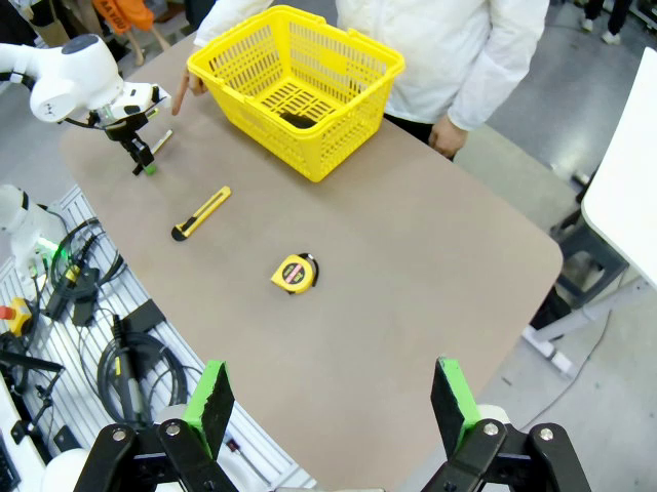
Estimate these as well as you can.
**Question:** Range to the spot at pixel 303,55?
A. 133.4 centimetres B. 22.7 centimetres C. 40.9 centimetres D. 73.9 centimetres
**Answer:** D

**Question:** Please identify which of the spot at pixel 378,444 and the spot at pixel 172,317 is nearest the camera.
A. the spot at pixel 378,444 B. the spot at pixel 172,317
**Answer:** A

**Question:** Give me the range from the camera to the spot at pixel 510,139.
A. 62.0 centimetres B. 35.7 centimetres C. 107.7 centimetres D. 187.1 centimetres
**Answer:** D

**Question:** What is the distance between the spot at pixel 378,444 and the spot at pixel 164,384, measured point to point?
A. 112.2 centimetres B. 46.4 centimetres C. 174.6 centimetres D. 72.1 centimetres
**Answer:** B

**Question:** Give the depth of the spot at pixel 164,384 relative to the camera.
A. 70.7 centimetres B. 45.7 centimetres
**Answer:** A

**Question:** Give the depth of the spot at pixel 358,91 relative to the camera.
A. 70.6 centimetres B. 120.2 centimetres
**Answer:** A

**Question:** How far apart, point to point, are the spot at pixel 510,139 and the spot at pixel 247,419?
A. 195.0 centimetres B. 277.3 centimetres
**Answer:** A

